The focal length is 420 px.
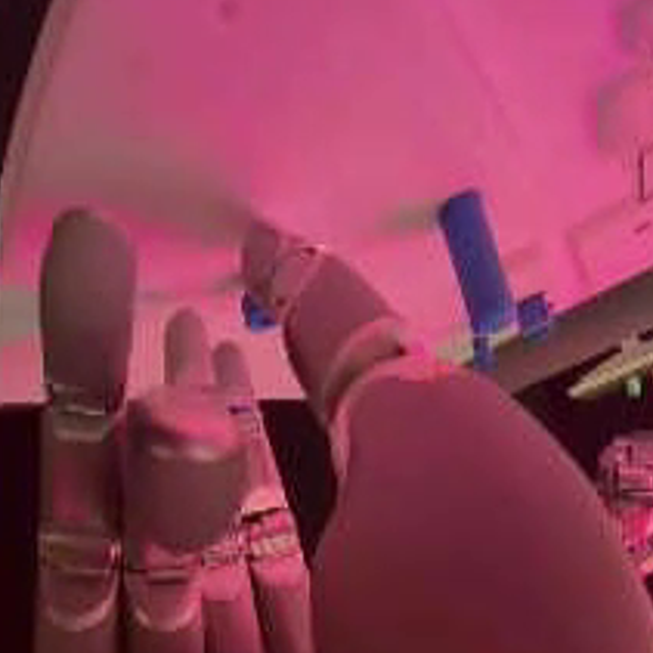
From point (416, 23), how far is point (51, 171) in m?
0.090

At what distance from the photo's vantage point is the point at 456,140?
13.2 centimetres

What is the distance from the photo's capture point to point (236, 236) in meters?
0.141

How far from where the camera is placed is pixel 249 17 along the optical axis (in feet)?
0.261

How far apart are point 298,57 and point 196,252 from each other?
2.62 inches

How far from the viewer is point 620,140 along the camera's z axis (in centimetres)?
14.5

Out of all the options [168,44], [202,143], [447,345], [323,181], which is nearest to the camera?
[168,44]

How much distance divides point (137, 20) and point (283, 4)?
1.12 inches

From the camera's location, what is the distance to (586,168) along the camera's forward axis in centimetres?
15.9

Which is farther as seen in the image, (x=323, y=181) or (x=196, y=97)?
(x=323, y=181)

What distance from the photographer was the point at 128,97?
0.276 feet

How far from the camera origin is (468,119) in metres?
0.125

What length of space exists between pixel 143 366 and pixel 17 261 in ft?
0.272

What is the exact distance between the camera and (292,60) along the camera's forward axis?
0.092 metres

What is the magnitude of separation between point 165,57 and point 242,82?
0.061ft

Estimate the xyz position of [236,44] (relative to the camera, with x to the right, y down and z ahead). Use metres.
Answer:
(-0.019, -0.049, 0.084)

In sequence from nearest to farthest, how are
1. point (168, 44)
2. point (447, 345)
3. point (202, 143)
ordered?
point (168, 44) → point (202, 143) → point (447, 345)

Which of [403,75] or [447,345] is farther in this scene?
[447,345]

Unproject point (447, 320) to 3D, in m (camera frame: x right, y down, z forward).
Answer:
(0.080, -0.005, 0.275)

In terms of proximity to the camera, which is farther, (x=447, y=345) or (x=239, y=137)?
(x=447, y=345)

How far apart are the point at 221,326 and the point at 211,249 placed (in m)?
0.048

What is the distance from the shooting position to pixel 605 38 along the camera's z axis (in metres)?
0.103

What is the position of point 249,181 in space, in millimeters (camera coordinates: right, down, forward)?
(-22, -35, 121)
